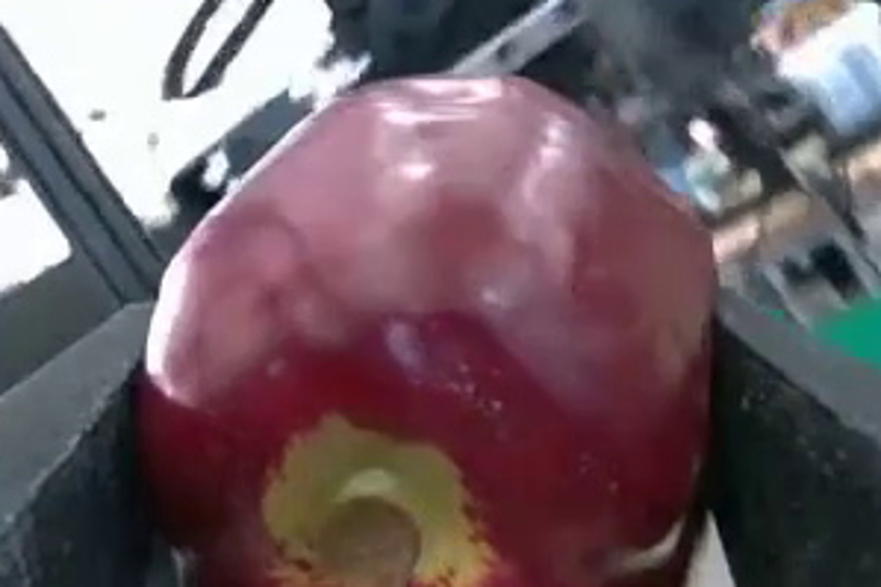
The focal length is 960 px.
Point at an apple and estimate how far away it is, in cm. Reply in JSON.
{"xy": [419, 390], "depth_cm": 8.5}
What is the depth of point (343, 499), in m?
0.086
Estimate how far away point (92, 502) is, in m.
0.071
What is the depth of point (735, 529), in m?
0.085
